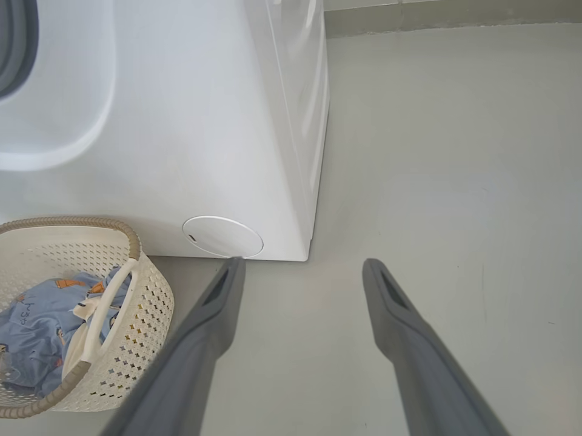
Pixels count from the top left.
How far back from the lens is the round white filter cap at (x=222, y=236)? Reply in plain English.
About 38.8 centimetres.
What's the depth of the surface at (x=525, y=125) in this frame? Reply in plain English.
That's 53.4 centimetres.
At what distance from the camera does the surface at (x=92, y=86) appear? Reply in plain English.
The surface at (x=92, y=86) sits about 24.3 centimetres away.
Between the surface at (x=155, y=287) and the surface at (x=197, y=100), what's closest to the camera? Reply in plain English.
That's the surface at (x=197, y=100).
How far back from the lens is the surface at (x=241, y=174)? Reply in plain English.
28.2 centimetres from the camera.
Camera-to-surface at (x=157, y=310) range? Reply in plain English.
The camera is 37.8 centimetres from the surface at (x=157, y=310).
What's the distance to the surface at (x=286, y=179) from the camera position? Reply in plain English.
Estimated at 28.4 centimetres.
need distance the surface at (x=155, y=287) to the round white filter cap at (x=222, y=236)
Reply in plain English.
Around 10.3 centimetres.
